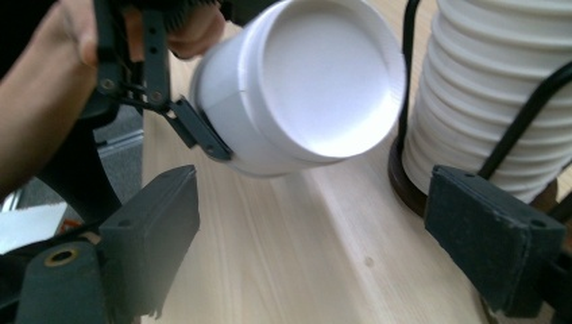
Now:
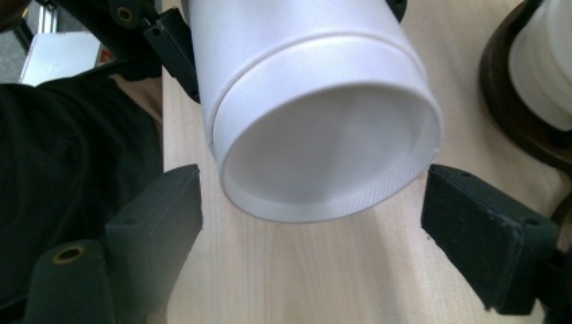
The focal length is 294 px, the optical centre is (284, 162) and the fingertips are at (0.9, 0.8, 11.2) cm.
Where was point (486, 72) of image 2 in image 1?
[393, 177]
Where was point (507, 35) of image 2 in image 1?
[397, 152]
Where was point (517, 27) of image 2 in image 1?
[401, 147]
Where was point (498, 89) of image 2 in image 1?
[404, 186]
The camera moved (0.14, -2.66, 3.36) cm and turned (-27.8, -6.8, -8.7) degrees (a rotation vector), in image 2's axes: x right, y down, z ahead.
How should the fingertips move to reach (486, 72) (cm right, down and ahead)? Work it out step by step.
In image 1: (393, 177)
Lens distortion: small, but the point shifts too little to triangulate reliably
Depth by eye: about 15.8 cm
Right of the camera: about 11.0 cm
Down from the camera: about -4.9 cm
Offset = (right, down, depth) - fingertips = (11.0, -4.9, 15.8) - (0.9, 0.8, 11.2) = (10.1, -5.7, 4.6) cm
Between the fingers? no
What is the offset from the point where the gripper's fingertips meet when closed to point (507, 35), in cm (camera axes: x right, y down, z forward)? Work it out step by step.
In image 1: (397, 152)
Lens distortion: small, but the point shifts too little to triangulate reliably
Depth by eye: about 15.7 cm
Right of the camera: about 12.1 cm
Down from the camera: about -6.9 cm
Offset = (right, down, depth) - fingertips = (12.1, -6.9, 15.7) - (0.9, 0.8, 11.2) = (11.2, -7.7, 4.5) cm
Between the fingers? no
